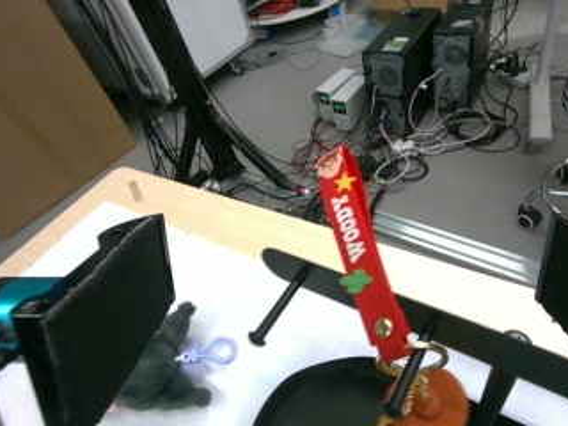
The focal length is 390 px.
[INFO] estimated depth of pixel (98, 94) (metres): 1.85
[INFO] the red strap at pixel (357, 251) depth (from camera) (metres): 0.16
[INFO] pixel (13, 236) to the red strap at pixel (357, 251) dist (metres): 1.98
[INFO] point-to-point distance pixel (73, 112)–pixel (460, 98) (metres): 1.66
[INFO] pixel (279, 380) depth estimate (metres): 0.35
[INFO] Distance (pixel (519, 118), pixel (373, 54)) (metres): 0.62
